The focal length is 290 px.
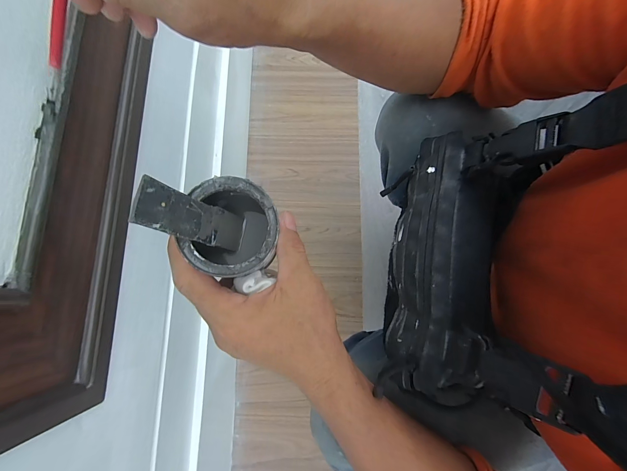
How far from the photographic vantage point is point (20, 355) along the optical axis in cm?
20.1

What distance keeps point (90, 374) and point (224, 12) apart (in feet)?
0.989

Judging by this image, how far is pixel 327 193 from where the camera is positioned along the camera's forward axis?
718 millimetres

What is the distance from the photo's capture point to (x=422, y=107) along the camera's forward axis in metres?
0.324

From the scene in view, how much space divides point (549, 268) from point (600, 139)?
110 millimetres

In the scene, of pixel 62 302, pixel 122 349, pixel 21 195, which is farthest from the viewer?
pixel 122 349

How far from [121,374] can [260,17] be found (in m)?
0.345

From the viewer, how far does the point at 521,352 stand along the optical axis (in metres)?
0.178

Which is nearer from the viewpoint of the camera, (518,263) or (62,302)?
(62,302)

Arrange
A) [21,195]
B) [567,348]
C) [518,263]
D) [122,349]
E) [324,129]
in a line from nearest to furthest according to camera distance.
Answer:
[21,195]
[567,348]
[518,263]
[122,349]
[324,129]

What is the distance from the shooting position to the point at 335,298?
2.215 ft

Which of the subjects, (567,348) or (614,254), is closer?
(614,254)

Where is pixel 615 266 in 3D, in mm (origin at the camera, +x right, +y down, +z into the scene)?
(202, 21, 193)

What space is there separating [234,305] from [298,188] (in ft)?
1.811

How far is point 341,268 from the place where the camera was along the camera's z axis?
68.4 centimetres

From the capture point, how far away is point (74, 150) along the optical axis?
0.796ft

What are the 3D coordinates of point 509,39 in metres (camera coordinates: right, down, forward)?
(0.163, -0.163, 0.239)

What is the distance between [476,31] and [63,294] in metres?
0.423

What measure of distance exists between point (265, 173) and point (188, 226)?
576 mm

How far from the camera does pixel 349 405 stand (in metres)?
0.203

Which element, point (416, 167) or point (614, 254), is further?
point (416, 167)

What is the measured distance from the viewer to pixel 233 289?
203 millimetres

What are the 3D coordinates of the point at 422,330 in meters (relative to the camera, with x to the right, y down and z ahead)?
(0.086, 0.075, 0.225)
